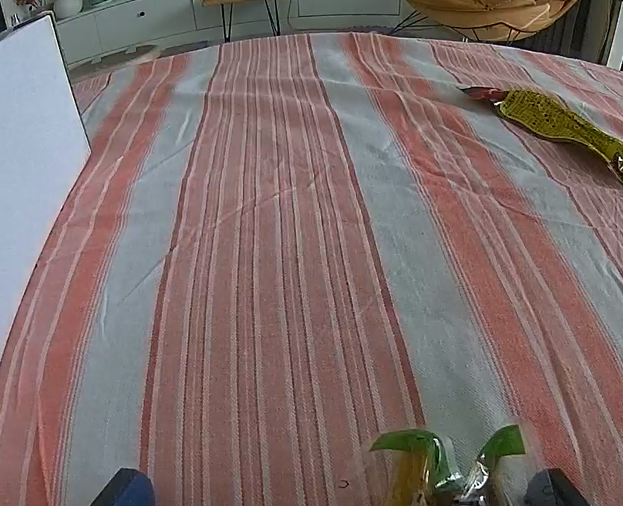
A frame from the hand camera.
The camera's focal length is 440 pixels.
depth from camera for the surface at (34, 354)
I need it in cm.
around 14 cm
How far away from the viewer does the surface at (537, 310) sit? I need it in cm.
around 14 cm
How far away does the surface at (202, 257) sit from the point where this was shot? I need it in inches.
around 6 in
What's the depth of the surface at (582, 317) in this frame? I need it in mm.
around 133 mm
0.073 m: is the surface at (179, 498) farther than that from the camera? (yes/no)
yes
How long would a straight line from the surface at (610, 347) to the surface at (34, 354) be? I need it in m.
around 0.21 m
